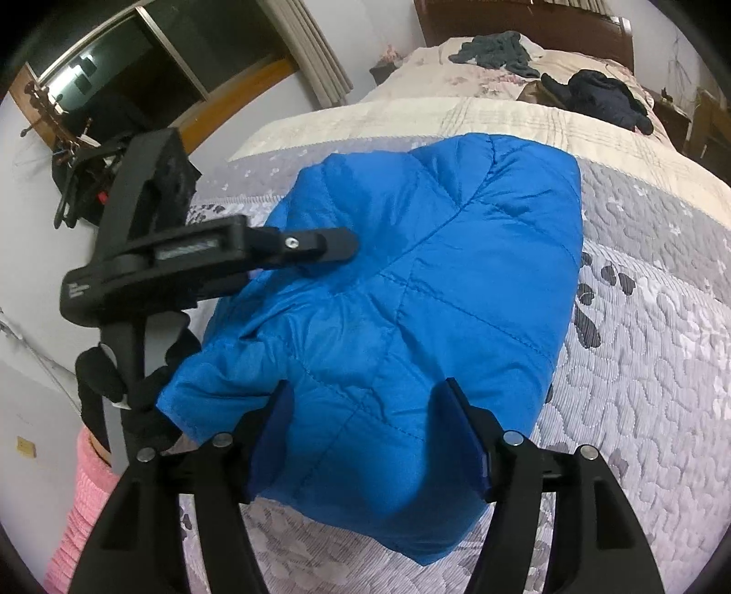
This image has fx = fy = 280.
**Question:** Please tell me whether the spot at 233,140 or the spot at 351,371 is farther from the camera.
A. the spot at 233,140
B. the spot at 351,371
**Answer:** A.

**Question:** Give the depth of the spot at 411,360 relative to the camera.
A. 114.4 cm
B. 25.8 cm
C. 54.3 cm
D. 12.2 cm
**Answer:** D.

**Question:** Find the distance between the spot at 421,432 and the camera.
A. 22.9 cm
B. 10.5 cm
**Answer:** B.

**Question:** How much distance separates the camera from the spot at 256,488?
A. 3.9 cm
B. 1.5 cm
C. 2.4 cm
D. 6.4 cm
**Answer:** D.

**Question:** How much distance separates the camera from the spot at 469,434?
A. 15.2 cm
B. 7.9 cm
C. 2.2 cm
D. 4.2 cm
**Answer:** B.

